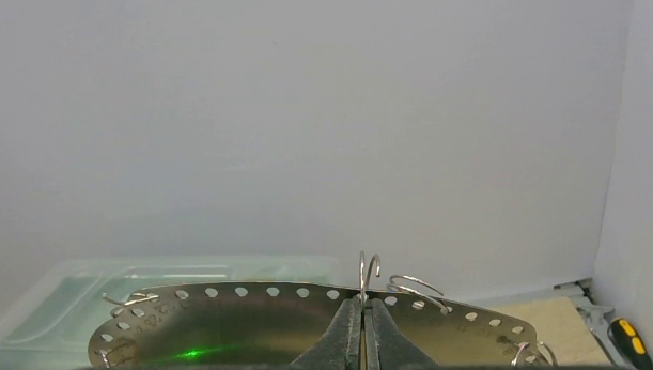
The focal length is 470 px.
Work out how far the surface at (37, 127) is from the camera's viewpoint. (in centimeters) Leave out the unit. 63.4
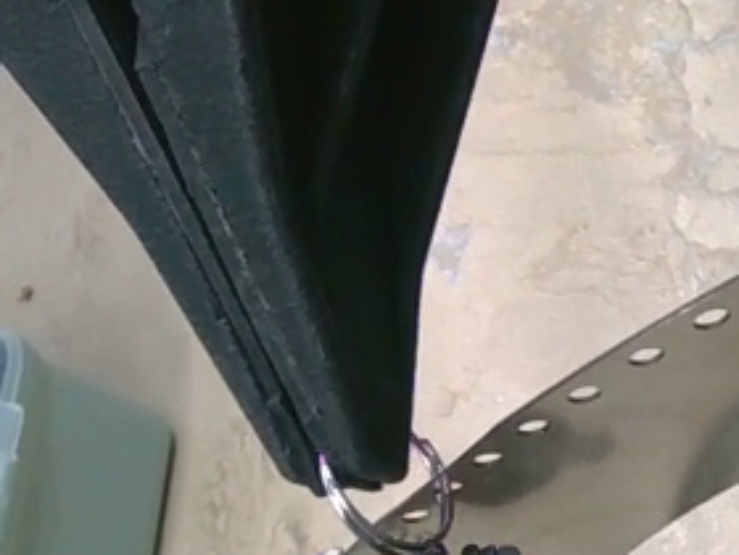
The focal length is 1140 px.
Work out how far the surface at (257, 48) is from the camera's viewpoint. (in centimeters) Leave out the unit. 12.0
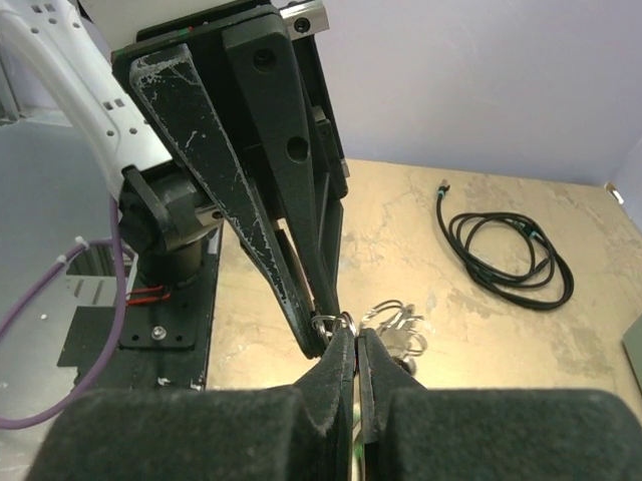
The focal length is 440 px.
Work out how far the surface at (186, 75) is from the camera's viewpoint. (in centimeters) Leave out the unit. 14.4
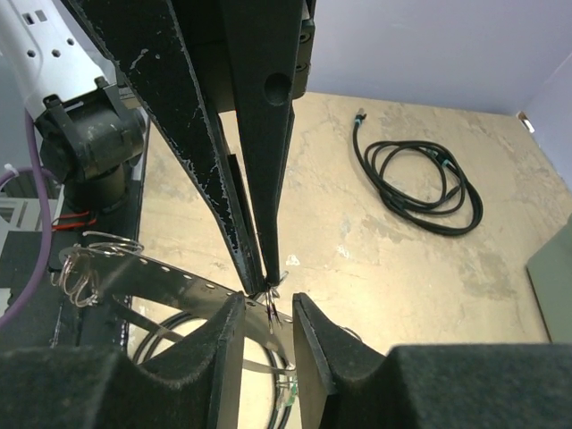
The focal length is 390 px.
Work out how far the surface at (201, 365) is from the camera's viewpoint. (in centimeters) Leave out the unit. 7.2
